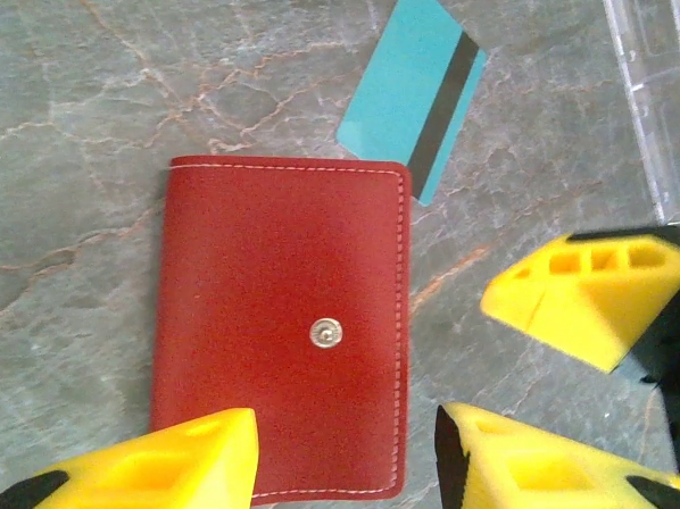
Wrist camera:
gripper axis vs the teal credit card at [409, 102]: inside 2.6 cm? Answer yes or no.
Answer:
No.
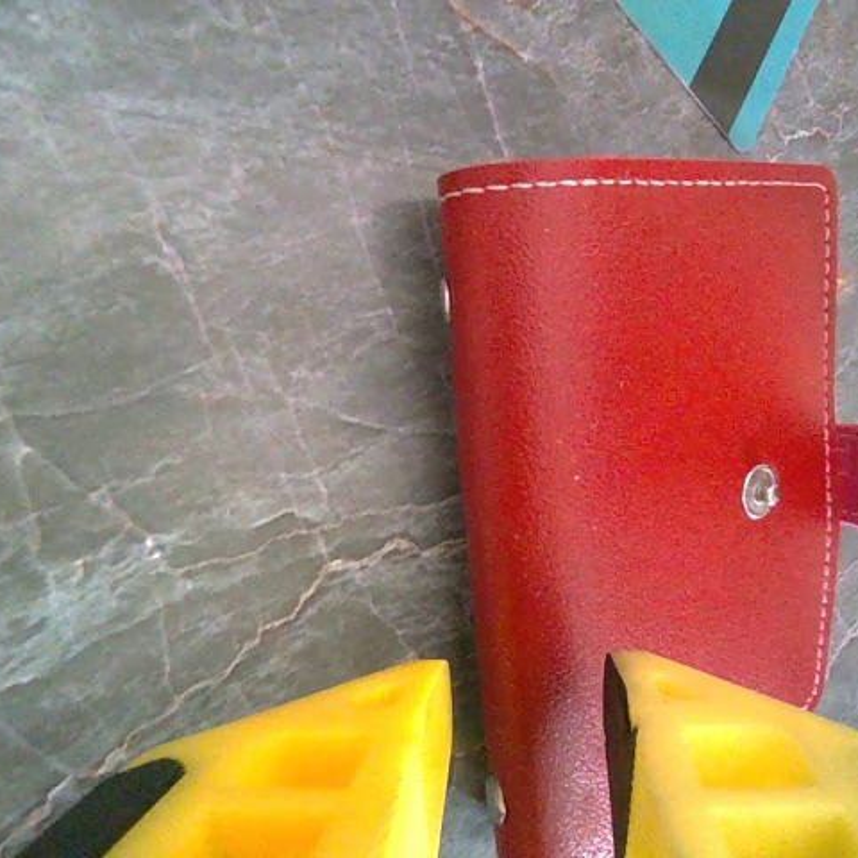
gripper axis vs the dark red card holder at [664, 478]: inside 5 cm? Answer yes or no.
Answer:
Yes.
